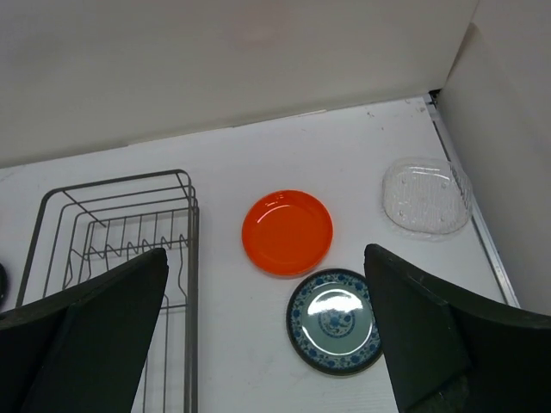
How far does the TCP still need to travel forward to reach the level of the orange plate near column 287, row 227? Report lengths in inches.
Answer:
about 10.5in
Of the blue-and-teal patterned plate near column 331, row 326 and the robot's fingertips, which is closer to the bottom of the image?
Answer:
the blue-and-teal patterned plate near column 331, row 326
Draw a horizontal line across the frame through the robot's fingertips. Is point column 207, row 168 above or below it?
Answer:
above
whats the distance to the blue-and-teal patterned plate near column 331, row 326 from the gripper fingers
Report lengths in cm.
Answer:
about 39.5cm
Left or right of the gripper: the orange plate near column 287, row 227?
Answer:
right
